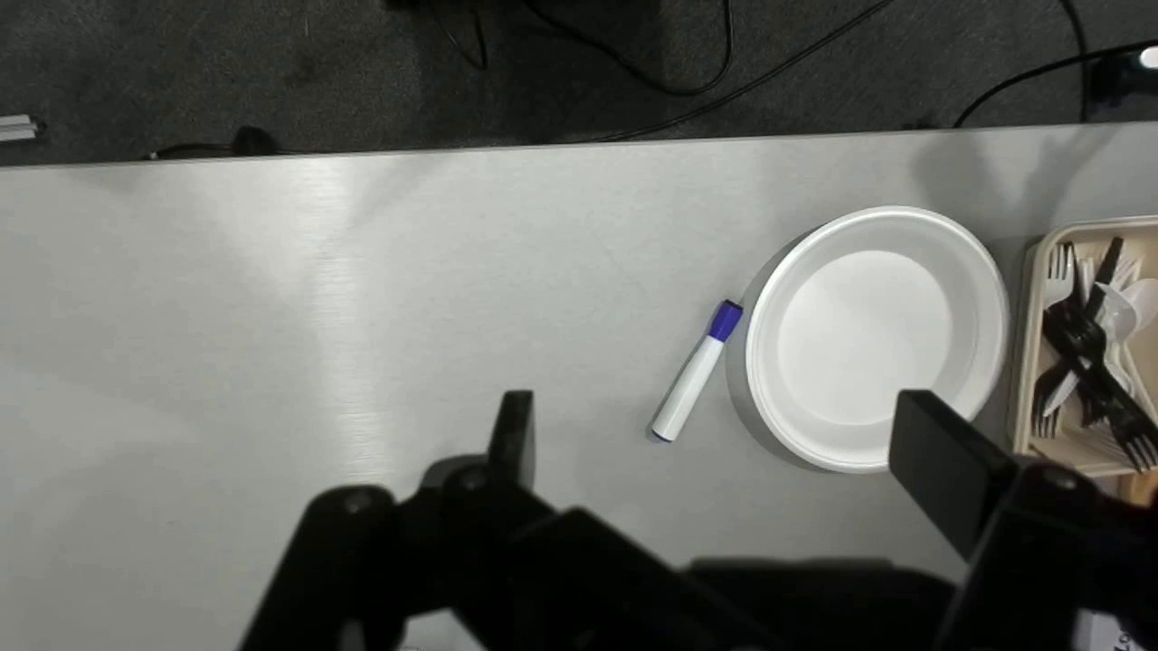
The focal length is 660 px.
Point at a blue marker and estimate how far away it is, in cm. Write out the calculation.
Position in the image: (692, 384)
Endpoints: (658, 438), (734, 302)
Apparent size = √((734 - 658)² + (438 - 302)²) = 156 px
Physical size ≈ 13.0 cm
Depth = focal length × physical size / apparent size = 660 × 13.0 / 156 = 55.0 cm
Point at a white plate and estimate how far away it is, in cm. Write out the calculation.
Position in the image: (864, 338)
Endpoints: (742, 414), (994, 262)
Apparent size = √((994 - 742)² + (414 - 262)²) = 294 px
Physical size ≈ 23.8 cm
Depth = focal length × physical size / apparent size = 660 × 23.8 / 294 = 53.4 cm
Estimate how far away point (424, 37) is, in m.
1.15
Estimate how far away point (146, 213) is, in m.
0.49
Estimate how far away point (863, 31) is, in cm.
122.3
